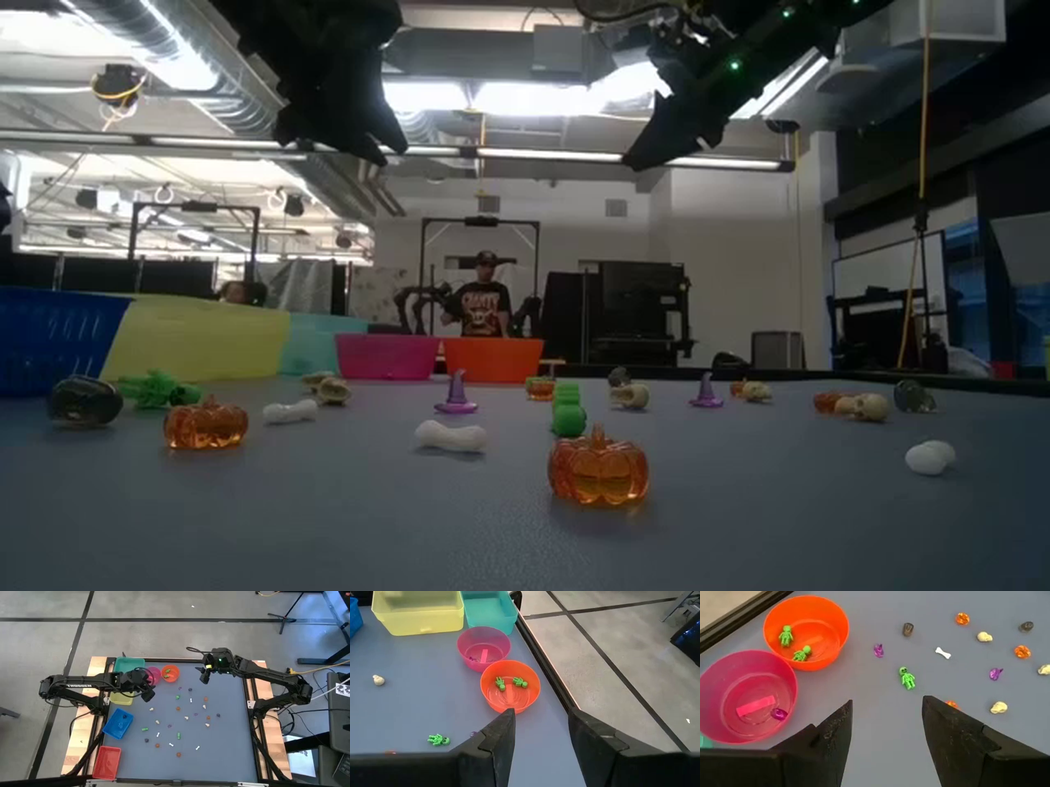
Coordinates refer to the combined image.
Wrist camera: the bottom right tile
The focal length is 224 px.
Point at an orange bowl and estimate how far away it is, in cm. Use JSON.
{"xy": [829, 617], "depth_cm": 35.8}
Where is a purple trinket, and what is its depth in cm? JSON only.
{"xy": [779, 713], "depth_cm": 29.1}
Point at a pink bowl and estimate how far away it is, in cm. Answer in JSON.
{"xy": [715, 682], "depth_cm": 28.0}
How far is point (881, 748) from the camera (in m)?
0.29
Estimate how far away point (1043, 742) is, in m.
0.32
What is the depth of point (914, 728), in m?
0.31
